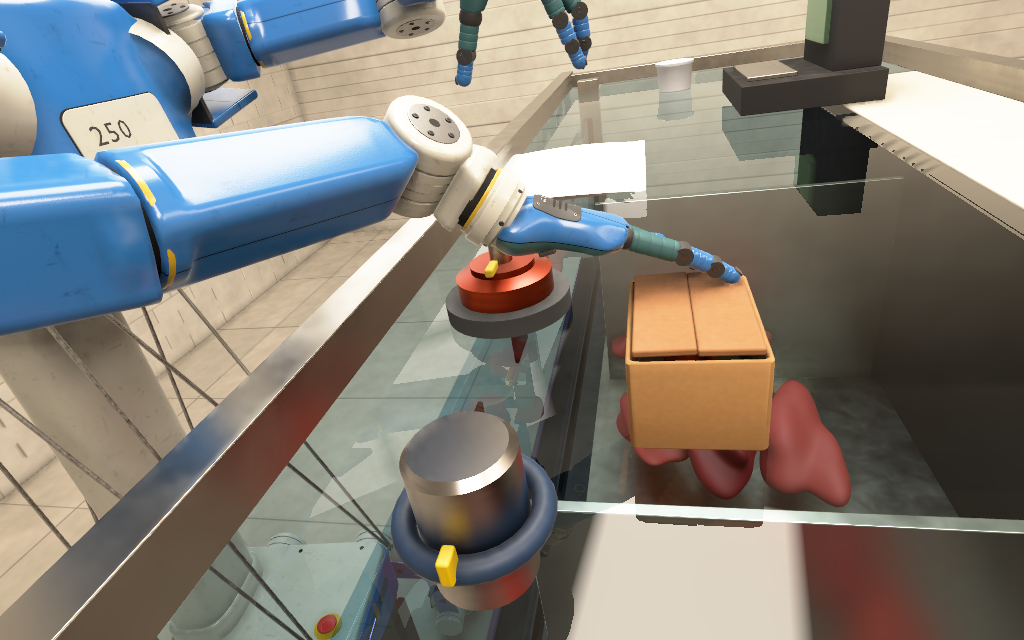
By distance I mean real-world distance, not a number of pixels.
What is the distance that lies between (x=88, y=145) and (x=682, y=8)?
3.20 metres

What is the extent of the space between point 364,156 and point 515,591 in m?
0.29

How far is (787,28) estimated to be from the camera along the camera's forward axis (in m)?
3.02

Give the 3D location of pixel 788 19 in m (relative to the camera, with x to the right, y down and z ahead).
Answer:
(1.458, -1.584, 3.005)

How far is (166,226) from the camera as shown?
27.4cm

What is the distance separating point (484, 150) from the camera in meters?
0.45

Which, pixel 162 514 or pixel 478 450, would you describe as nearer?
pixel 478 450

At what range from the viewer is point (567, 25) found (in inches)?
21.31

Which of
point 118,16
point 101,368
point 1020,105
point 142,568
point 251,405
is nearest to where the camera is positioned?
point 142,568

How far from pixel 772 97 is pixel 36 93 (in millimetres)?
1330

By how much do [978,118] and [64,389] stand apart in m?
1.53

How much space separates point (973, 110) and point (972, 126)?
13.1cm

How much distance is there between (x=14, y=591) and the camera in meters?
1.61

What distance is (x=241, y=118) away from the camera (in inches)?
127.29

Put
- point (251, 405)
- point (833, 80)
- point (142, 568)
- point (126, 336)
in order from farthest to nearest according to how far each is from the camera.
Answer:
1. point (833, 80)
2. point (126, 336)
3. point (251, 405)
4. point (142, 568)

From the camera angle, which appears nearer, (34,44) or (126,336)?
(34,44)

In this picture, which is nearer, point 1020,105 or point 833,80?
point 1020,105

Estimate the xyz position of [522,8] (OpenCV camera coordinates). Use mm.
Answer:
(59, -1764, 3228)

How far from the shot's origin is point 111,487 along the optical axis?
754 mm

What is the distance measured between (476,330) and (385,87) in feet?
11.16

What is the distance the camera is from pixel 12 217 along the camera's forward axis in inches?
9.31

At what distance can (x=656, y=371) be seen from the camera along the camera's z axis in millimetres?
405

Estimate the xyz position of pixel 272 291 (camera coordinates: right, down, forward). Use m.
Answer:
(-1.415, -0.168, 3.367)
